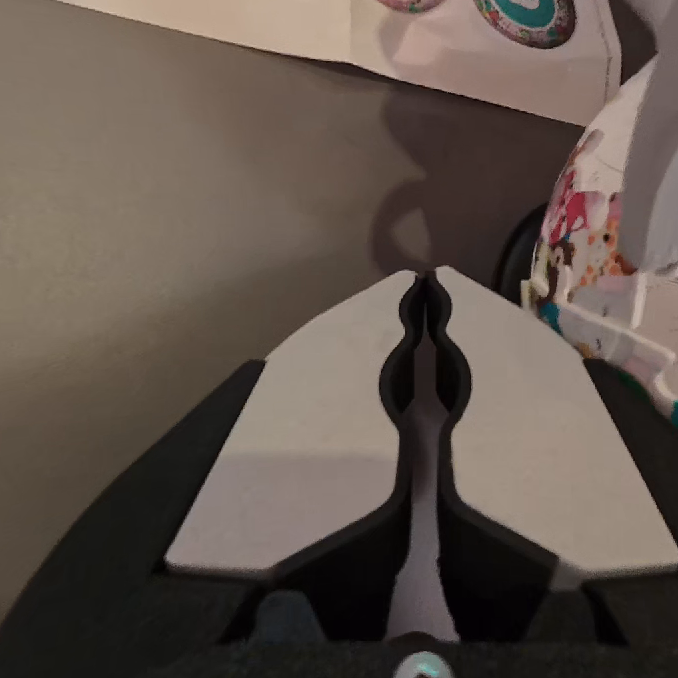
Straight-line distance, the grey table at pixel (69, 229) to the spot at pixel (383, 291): 7 cm.
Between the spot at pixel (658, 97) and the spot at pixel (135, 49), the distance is 13 cm.
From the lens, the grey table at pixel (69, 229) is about 13 cm away.
